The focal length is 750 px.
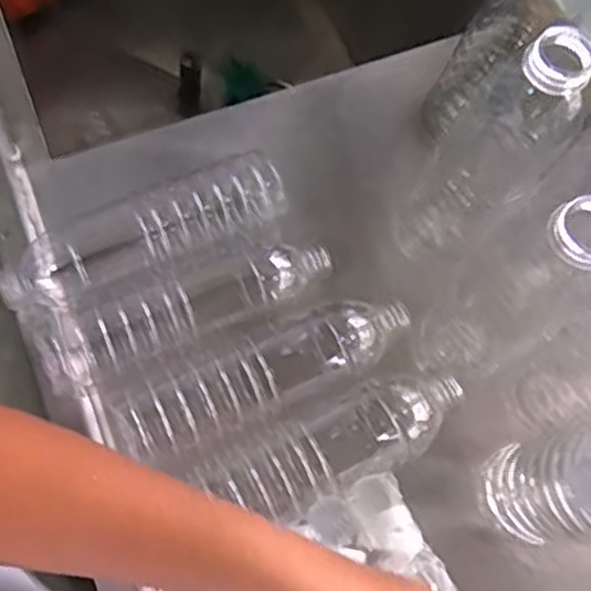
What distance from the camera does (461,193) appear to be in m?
0.535

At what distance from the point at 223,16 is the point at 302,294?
0.684 meters

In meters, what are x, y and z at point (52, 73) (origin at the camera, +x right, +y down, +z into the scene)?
(-0.340, -0.311, 1.016)

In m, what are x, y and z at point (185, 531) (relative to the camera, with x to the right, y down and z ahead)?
(-0.052, 0.111, 0.346)

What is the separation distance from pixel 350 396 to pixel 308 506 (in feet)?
0.248

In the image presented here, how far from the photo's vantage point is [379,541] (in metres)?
0.477

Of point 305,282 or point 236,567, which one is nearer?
point 236,567

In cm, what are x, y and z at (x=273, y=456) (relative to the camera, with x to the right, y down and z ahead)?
(-1.5, 10.4, 48.2)

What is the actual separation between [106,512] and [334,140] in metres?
0.369

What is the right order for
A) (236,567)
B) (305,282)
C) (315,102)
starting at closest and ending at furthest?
1. (236,567)
2. (305,282)
3. (315,102)

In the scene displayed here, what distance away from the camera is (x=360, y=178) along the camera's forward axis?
0.621 m

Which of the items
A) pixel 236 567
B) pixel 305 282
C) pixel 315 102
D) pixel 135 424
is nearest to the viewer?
pixel 236 567

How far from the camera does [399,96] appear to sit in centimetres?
60.9

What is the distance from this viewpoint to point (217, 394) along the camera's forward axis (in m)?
0.481

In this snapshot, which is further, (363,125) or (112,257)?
(363,125)

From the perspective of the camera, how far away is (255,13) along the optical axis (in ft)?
3.615

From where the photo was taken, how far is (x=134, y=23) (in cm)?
104.3

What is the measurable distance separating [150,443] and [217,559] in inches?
5.33

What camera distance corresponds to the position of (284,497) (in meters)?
0.487

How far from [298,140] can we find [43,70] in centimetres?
56.6

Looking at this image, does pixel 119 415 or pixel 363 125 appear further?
pixel 363 125

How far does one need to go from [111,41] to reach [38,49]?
103 mm

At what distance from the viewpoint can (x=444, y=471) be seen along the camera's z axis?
0.524 meters
